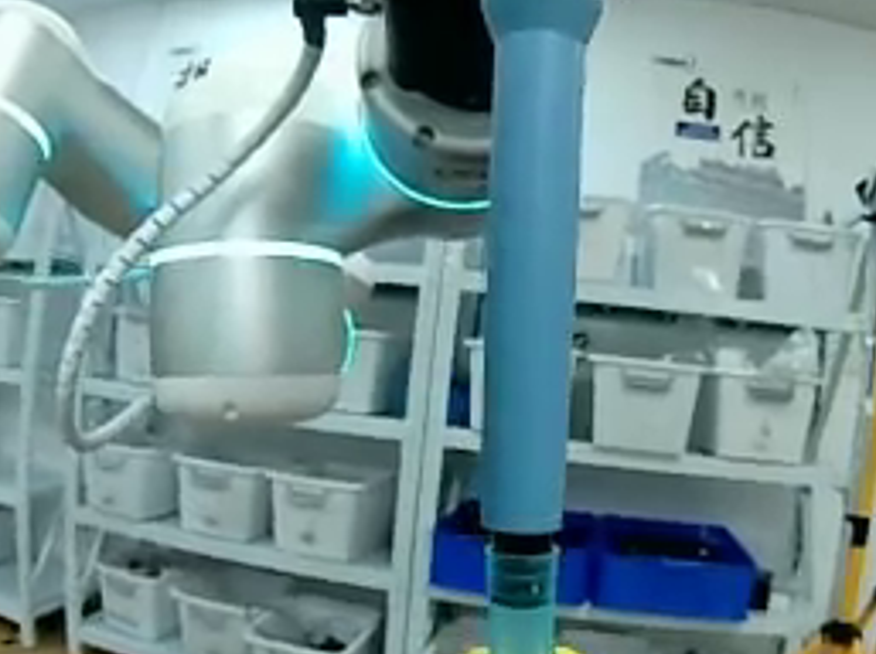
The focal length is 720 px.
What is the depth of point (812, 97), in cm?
235.2
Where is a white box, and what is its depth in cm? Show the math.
Location: (332, 512)
Opposite edges: (334, 468), (334, 556)
Apparent size = 556 − 468 = 88 px
Real size ≈ 25.0 cm
Distance = focal length × real size / apparent size = 720 × 25.0 / 88 = 204.5 cm
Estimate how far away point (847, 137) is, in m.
2.34
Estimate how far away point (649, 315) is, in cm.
221.2
